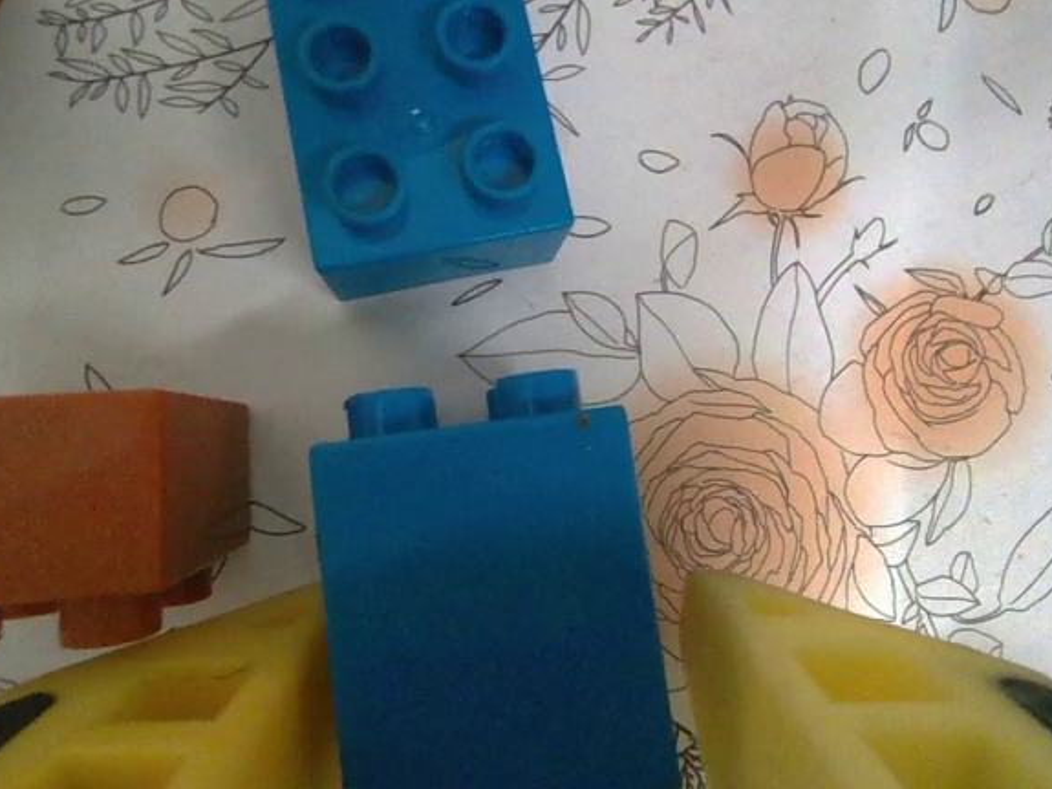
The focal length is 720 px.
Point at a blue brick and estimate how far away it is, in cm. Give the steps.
Pixel: (423, 140)
Endpoints: (286, 108), (534, 60)
Span in the image = √((534 - 286)² + (108 - 60)²) = 253 px
Real span ≈ 3.1 cm
Distance = focal length · real span / span in the image = 720 · 3.1 / 253 = 8.8 cm
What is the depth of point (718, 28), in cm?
11.2
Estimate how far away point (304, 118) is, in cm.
8.5
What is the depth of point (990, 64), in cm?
11.6
